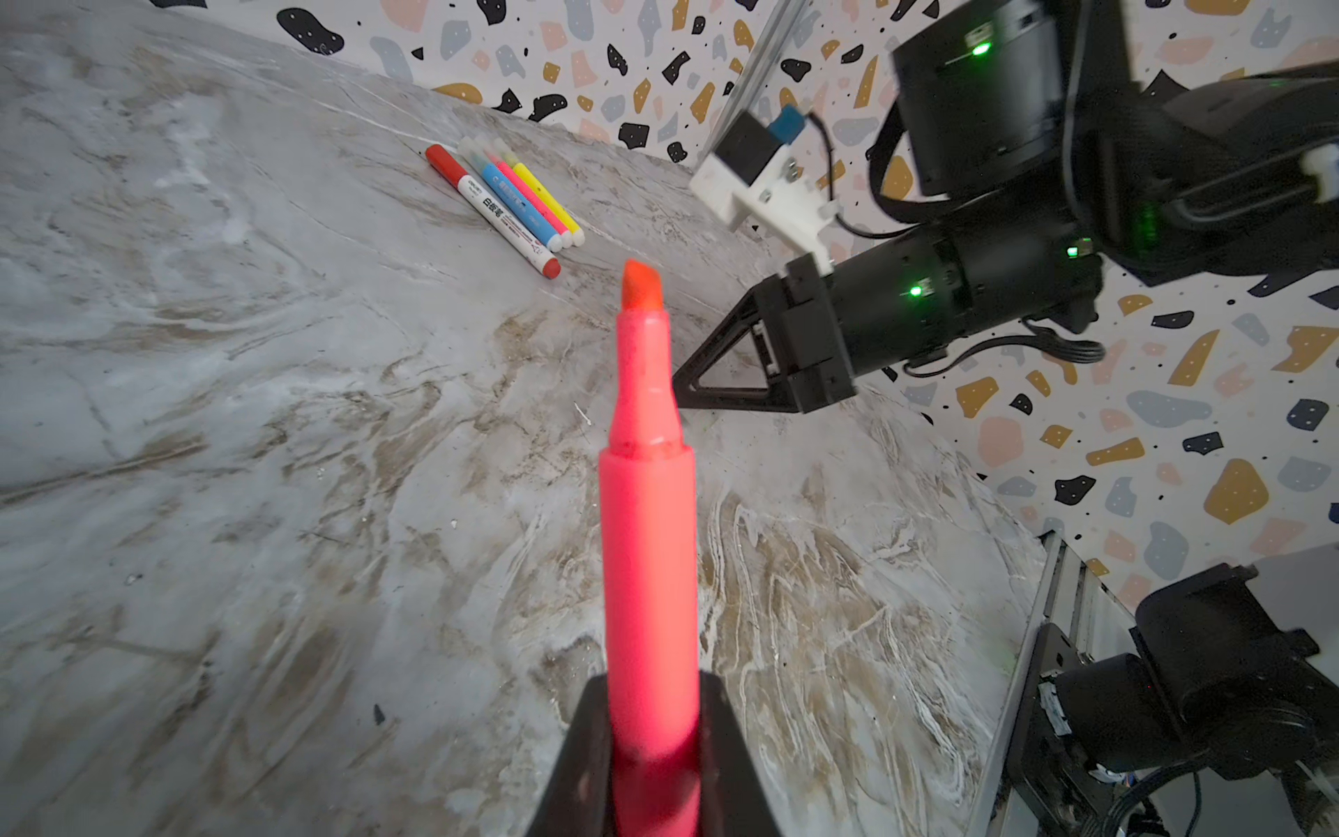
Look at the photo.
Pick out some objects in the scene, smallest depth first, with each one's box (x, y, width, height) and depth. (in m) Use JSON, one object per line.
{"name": "red marker", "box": [425, 144, 136, 135], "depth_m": 0.373}
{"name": "blue marker", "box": [457, 137, 105, 115], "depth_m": 0.410}

